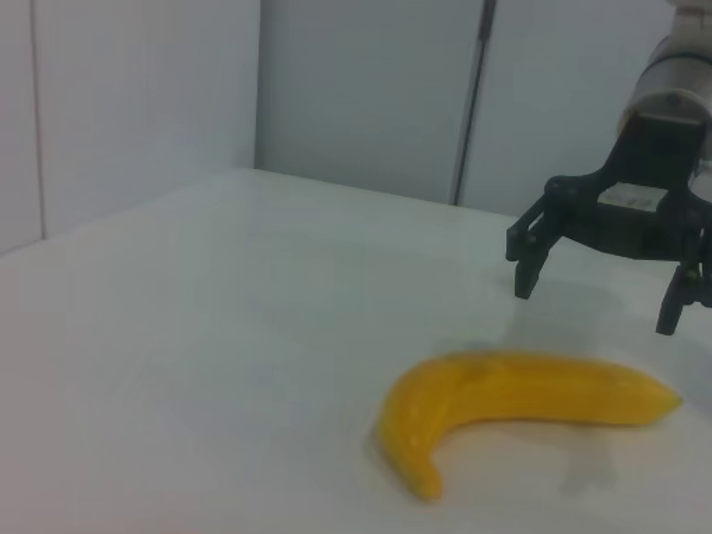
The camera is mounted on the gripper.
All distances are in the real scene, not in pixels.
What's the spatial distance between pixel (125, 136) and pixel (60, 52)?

roughly 116 millimeters

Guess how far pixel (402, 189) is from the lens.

966 millimeters, roughly.

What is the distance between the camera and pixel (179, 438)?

431 millimeters, roughly.

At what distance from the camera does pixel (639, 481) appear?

The camera is 440 millimeters from pixel (639, 481).

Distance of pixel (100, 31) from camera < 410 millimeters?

nope

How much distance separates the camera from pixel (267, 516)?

That's 377 millimeters.

